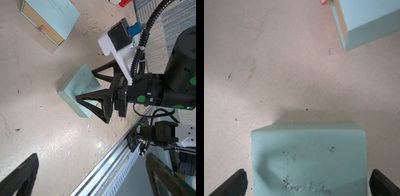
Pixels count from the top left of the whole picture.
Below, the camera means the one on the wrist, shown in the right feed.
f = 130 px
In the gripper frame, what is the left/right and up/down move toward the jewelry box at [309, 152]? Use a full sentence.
The gripper is lined up with the jewelry box at [309, 152] once it moves 0.0 cm right and 1.7 cm up.

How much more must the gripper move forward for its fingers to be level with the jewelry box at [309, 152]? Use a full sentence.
The gripper's remaining advance to be level with the jewelry box at [309, 152] is 0.9 cm.

